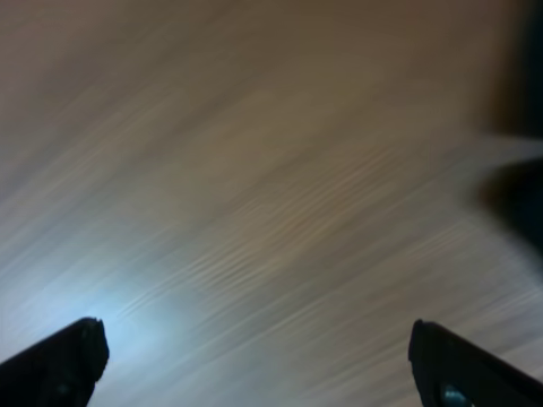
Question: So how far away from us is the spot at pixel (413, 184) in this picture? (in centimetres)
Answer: 20.9 cm

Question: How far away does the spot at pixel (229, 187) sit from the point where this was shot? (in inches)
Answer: 8.9 in

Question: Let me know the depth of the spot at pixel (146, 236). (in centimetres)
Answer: 23.7 cm

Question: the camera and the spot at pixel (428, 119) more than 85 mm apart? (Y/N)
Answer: Y

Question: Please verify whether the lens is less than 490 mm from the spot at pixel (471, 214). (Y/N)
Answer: Y

